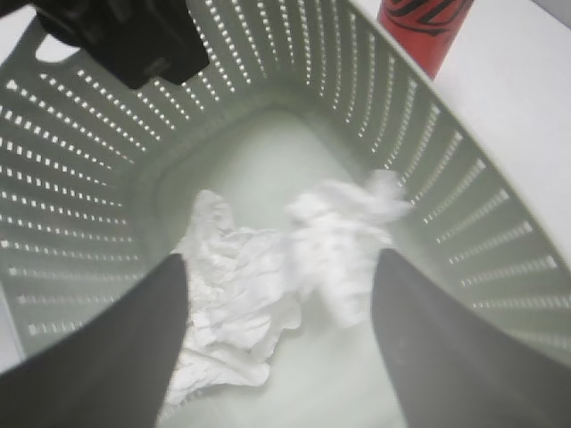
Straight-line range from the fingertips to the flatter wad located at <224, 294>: 16.3 centimetres.
